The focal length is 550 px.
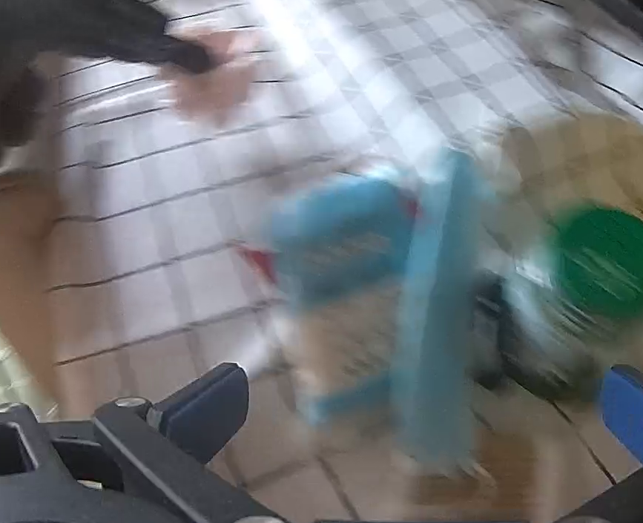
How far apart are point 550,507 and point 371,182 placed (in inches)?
6.98

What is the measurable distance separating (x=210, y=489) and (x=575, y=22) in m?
0.51

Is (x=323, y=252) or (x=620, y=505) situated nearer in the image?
(x=620, y=505)

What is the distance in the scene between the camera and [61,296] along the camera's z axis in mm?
296

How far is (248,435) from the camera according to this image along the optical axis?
0.25 metres

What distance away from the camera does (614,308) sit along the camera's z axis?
0.649 feet

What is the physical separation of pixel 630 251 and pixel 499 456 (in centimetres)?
11.0

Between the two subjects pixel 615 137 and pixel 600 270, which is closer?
pixel 600 270

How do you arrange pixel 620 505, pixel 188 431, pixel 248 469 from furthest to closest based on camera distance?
pixel 248 469 → pixel 188 431 → pixel 620 505

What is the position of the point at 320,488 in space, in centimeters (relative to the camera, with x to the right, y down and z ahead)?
(-0.3, 10.3, 23.8)

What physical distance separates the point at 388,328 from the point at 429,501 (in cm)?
8.0

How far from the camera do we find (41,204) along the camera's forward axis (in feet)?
1.04

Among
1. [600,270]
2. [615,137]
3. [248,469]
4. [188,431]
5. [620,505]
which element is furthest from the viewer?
[615,137]

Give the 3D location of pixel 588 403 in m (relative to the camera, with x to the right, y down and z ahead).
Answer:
(0.124, 0.069, 0.233)

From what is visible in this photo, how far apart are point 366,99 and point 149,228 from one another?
171 mm

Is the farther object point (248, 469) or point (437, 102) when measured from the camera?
point (437, 102)

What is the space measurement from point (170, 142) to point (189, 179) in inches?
1.66

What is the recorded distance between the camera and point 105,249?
0.32 m

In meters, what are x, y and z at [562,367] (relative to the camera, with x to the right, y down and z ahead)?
(0.103, 0.047, 0.221)

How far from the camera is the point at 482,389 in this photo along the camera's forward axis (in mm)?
262

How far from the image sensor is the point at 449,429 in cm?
21.9

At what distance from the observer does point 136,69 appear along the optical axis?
0.43 metres

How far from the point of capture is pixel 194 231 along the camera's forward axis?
328mm
